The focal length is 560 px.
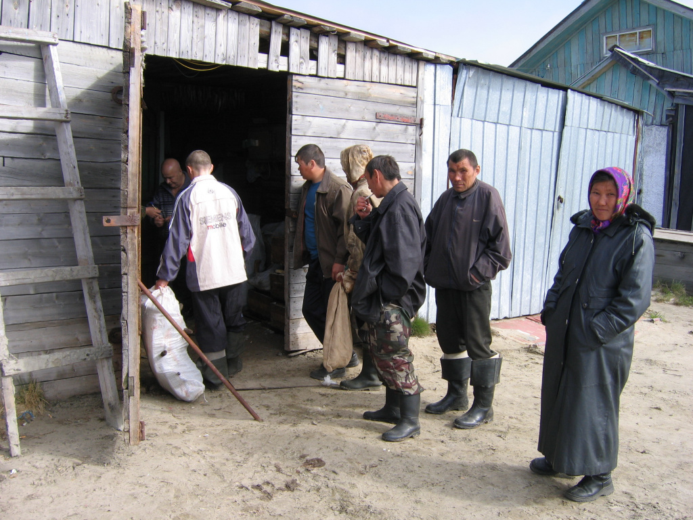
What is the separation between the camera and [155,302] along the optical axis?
3.69 m

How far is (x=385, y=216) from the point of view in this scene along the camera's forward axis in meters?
3.57

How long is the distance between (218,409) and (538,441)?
230cm

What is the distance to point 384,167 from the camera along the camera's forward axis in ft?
12.1

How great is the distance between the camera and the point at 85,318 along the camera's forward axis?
165 inches

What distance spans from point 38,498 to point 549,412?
2.82 m

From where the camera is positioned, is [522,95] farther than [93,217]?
Yes

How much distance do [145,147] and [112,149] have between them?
3.60 meters

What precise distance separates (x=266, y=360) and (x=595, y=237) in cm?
336

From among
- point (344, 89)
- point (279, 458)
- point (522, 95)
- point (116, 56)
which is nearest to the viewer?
point (279, 458)

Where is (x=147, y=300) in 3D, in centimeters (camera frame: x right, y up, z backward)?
(-148, -31, -417)

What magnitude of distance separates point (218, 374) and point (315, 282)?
148 cm

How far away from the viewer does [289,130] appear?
515 centimetres

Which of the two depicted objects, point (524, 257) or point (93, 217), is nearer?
point (93, 217)

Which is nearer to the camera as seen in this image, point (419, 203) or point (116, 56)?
point (116, 56)

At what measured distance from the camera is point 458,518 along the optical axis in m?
2.93

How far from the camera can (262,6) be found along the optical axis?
4.69 metres

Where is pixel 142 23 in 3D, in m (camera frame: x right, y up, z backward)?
(-1.18, 1.36, -3.22)

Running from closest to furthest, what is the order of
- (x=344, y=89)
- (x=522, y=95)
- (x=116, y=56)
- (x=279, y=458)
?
(x=279, y=458), (x=116, y=56), (x=344, y=89), (x=522, y=95)

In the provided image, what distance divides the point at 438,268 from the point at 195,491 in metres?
2.14

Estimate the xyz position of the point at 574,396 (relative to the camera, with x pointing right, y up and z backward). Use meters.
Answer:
(1.23, -0.73, -3.01)

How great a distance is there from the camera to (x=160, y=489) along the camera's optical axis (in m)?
3.07

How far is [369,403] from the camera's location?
444 centimetres
